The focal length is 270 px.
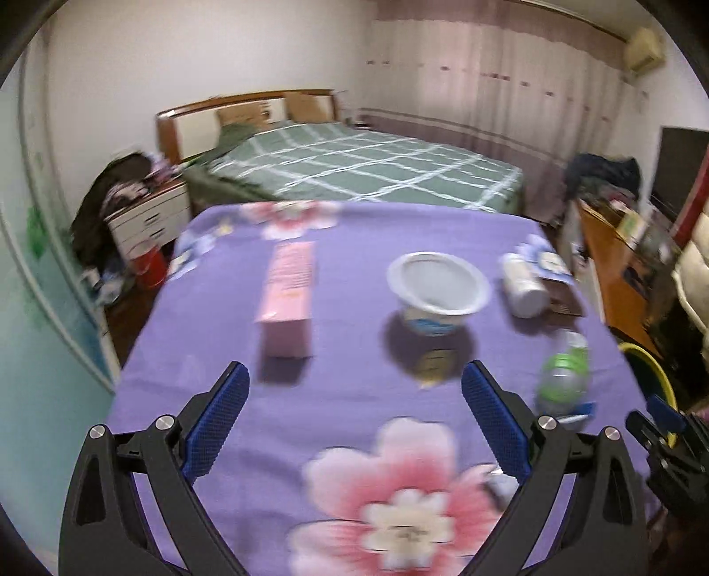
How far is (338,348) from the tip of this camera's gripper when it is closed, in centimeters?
12.1

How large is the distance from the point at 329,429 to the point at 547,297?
0.891 feet

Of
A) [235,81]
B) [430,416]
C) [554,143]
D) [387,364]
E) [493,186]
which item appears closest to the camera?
[430,416]

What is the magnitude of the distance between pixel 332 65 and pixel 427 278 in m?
3.185

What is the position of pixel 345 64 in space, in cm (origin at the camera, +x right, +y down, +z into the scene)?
(-7.0, -264.7, 235.7)

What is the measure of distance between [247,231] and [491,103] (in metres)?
2.973

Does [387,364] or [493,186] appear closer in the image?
[387,364]

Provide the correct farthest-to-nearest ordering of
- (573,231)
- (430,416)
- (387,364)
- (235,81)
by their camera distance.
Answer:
(235,81) > (573,231) > (387,364) > (430,416)

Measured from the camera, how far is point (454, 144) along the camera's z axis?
2554 millimetres

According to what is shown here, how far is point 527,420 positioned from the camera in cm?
6.6

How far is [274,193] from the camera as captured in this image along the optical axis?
1.046 m

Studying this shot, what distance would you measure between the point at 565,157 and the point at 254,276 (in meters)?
3.015

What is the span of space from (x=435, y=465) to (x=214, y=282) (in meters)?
0.314

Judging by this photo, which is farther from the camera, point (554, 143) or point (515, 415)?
point (554, 143)

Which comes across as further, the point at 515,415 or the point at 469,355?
the point at 469,355

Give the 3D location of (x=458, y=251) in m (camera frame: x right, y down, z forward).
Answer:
(0.160, -0.059, 0.384)

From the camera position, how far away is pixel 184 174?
150.9 centimetres

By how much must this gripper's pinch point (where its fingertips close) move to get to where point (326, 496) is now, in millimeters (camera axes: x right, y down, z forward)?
(-17, 106, 17)

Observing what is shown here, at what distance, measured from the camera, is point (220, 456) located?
16.1cm

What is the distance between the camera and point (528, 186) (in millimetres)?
2241

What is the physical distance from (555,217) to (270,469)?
3.129 metres

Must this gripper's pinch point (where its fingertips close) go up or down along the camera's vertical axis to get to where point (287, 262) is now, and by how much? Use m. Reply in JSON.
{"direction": "up", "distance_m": 0.064}

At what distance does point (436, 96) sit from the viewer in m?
2.362

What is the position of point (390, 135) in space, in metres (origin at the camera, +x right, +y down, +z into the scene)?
(0.366, -1.472, 2.258)

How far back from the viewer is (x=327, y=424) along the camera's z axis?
19.2 cm

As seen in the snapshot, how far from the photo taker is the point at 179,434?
6.1cm

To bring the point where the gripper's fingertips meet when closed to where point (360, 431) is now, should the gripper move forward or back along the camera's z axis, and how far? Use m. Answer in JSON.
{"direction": "forward", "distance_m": 0.057}
